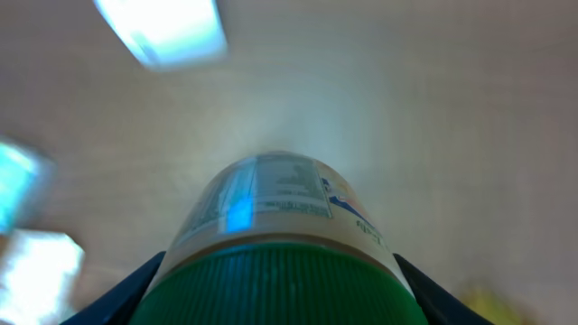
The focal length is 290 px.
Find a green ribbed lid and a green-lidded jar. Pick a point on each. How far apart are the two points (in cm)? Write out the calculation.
Green ribbed lid: pixel (265, 283), depth ≈ 5.5 cm
Green-lidded jar: pixel (280, 258), depth ≈ 6.0 cm
Offset in the image plane ≈ 0.4 cm
Depth offset = 6.0 − 5.5 = 0.5 cm
Total distance = √(offset in the image plane² + depth offset²) = √(0.4² + 0.5²) = 0.6 cm
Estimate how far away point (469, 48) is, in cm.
32.0
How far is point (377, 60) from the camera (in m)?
0.32
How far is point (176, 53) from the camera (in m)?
0.29
